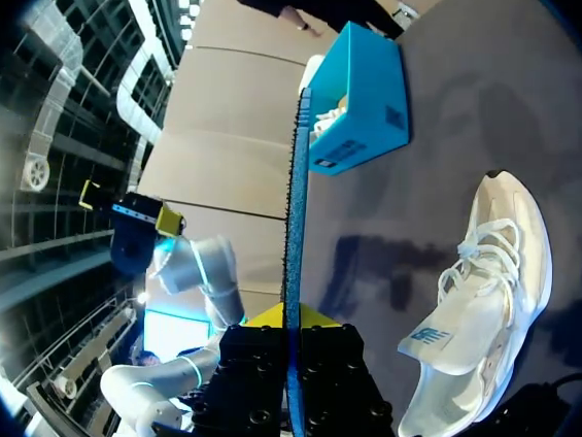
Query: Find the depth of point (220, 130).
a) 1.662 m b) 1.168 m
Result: a
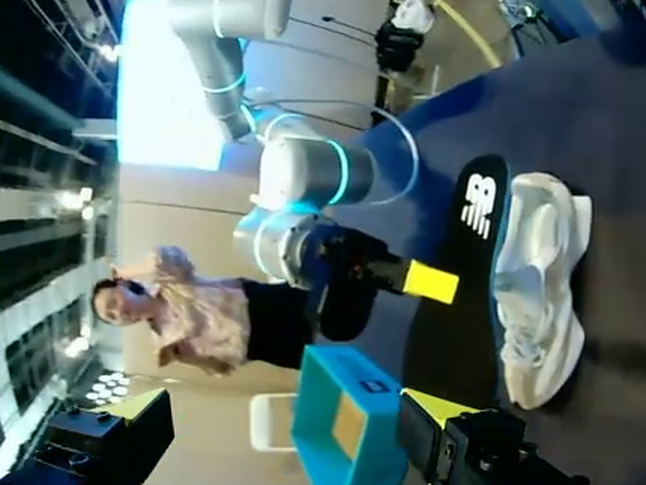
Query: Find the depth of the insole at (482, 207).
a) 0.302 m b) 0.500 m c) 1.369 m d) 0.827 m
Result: b
